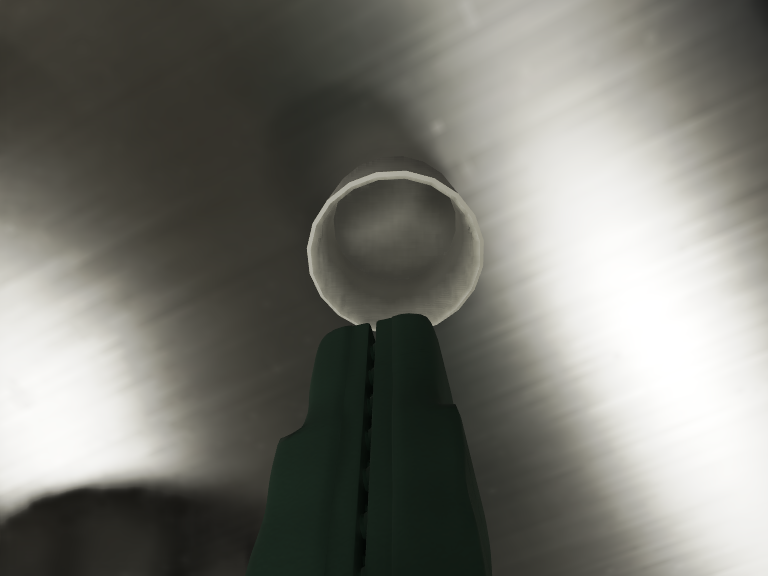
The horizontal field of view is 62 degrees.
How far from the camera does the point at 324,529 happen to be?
0.077m

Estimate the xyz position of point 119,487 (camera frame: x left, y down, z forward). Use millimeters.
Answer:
(97, 73, 235)

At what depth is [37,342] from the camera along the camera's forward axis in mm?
208

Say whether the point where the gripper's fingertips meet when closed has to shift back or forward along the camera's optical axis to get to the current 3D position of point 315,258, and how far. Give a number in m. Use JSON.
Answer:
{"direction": "forward", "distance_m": 0.020}

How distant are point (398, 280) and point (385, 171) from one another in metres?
0.047

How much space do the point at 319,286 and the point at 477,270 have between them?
0.137 feet

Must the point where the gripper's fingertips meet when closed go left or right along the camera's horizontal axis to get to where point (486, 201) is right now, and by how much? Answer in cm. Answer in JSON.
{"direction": "right", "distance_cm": 2.9}

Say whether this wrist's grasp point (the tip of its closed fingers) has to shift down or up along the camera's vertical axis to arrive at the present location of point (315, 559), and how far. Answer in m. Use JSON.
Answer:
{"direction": "down", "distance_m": 0.023}

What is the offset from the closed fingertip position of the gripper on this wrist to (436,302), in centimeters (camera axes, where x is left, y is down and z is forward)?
(-1.4, -0.4, 3.2)

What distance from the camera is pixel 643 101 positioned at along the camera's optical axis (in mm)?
173

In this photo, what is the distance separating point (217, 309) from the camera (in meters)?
0.202

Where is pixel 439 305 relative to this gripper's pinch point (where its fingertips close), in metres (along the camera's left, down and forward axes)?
(-0.015, -0.003, 0.030)

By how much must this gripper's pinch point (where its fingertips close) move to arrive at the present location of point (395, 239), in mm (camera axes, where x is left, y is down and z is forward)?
(-3, -22, 43)

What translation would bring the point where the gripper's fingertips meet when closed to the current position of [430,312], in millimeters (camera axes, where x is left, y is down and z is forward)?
(-12, -1, 30)

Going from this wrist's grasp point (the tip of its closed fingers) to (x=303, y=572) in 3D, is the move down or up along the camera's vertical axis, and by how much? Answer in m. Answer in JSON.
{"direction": "down", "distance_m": 0.024}

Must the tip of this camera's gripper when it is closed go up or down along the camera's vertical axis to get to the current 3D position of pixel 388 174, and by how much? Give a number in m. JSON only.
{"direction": "up", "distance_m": 0.036}

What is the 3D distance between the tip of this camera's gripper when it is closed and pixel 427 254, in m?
0.050

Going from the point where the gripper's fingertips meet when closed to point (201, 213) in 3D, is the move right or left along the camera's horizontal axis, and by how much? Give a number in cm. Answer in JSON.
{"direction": "left", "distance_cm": 5.4}

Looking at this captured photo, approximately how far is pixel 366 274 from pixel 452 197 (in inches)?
1.80

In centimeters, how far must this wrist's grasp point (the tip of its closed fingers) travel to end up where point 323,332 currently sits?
6.3
